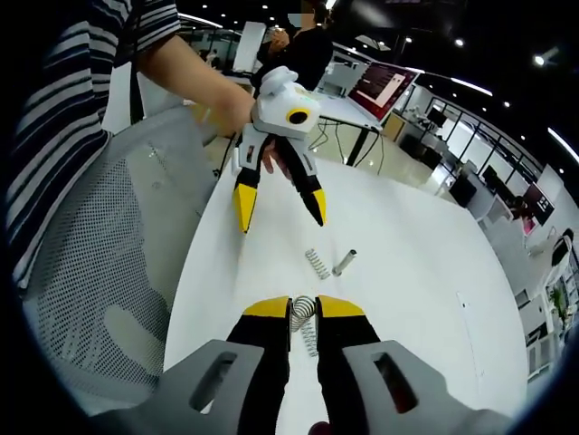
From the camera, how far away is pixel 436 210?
58.5 cm

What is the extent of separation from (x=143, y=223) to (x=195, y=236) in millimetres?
91

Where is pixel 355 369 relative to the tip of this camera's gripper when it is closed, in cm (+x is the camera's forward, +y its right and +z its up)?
(-8.4, 1.4, 1.6)

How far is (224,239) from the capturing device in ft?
0.93

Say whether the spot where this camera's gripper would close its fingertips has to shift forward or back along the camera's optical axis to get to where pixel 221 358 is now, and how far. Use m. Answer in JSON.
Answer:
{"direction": "back", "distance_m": 0.077}

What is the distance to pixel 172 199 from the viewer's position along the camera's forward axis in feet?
0.84

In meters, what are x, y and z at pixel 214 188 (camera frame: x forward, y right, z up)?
(0.356, -0.163, 0.054)

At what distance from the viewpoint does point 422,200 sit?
600mm

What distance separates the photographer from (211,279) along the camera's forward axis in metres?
0.23

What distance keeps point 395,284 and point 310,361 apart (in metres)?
0.21

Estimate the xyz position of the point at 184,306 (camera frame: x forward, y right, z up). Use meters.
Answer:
(0.190, -0.141, -0.114)

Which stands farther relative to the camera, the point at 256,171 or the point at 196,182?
the point at 196,182

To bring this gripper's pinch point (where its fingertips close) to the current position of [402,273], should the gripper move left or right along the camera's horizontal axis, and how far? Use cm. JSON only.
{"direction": "right", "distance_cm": 20.5}

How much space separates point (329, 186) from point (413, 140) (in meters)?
4.75

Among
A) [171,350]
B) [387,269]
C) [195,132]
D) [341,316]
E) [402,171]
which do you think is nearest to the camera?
[341,316]

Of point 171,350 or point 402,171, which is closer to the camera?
point 171,350

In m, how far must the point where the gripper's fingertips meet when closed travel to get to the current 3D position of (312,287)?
0.15

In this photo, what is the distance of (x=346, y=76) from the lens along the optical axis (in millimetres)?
3951

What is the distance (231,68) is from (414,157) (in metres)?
4.39

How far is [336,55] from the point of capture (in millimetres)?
3654

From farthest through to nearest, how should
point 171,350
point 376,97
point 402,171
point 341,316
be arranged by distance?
point 402,171
point 376,97
point 171,350
point 341,316

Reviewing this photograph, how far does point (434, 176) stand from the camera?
3.69 m

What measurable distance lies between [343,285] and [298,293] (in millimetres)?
76

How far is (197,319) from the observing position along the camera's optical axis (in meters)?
0.19

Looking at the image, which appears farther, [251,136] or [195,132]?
[195,132]

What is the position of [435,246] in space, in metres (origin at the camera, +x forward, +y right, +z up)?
(0.428, 0.387, -0.084)

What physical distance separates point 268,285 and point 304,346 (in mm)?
97
